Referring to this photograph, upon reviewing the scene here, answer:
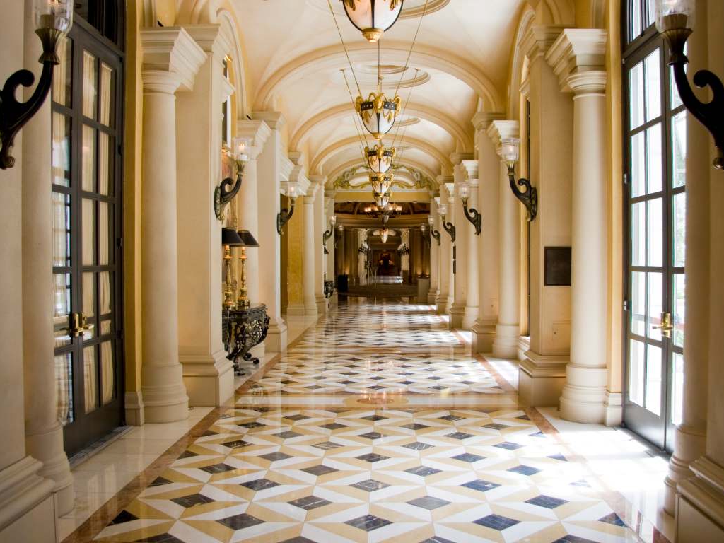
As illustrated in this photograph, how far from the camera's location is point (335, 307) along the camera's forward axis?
2405cm

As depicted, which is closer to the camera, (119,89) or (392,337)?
(119,89)

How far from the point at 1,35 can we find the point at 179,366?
422 centimetres

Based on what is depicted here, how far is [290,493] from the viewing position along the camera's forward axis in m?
4.48

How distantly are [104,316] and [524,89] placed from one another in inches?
223

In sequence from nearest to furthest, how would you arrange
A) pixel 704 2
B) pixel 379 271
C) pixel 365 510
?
pixel 704 2 → pixel 365 510 → pixel 379 271

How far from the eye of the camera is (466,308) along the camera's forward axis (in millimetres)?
14966

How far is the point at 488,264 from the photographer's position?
38.2ft

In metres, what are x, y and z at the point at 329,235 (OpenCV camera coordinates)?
(-1.14, -1.27, 23.37)

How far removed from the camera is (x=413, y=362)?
10.6 meters

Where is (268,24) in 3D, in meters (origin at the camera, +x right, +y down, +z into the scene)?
(-1.36, -3.61, 9.80)

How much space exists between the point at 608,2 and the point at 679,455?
4.39 meters

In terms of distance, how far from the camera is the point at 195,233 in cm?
709

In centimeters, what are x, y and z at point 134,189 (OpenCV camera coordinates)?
(-213, -77, 634)

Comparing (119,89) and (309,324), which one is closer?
(119,89)

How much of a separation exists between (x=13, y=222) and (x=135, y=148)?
11.3 ft

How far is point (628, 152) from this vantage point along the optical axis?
19.5 ft

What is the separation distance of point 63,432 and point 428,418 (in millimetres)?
3326

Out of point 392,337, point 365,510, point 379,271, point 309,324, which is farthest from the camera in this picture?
point 379,271

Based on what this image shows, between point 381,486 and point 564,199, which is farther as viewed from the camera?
point 564,199

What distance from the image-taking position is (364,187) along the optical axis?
89.9ft

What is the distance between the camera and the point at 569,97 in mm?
7107

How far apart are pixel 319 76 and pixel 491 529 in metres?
11.3
